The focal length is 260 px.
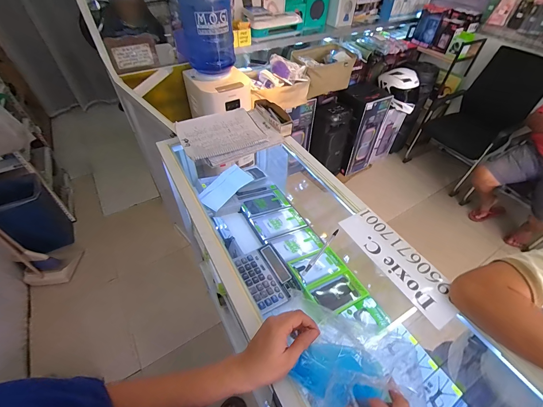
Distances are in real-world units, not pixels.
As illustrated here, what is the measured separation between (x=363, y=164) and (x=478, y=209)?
939mm

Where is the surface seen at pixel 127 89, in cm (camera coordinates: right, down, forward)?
(-62.5, -49.6, 112.3)

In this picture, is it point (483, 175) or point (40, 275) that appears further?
point (483, 175)

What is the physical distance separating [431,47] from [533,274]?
8.010 feet

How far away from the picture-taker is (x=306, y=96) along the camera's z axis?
1.812 m

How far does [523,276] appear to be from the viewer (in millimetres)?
444

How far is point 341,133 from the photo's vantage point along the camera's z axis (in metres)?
2.028

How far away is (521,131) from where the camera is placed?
1822 millimetres

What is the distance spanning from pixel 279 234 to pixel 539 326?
0.641 m

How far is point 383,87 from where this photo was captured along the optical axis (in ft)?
6.671

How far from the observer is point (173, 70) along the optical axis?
4.958 feet

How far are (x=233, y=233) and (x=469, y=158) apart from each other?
2.457 metres

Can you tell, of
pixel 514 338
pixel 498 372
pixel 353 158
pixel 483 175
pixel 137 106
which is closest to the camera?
pixel 514 338

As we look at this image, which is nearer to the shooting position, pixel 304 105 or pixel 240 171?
pixel 240 171

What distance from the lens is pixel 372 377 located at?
0.348m

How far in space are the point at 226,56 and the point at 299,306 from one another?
4.455ft

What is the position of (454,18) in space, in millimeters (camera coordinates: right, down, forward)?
(1442, -1459, 2041)

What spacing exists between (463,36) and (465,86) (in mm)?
409

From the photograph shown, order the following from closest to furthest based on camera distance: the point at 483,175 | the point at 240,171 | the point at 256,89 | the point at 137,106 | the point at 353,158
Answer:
the point at 240,171
the point at 137,106
the point at 256,89
the point at 483,175
the point at 353,158

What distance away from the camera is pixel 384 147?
92.76 inches

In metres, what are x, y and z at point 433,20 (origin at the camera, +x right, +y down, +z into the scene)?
(1.318, -1.499, 2.111)

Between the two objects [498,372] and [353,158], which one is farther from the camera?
[353,158]

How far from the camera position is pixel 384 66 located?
2.064m
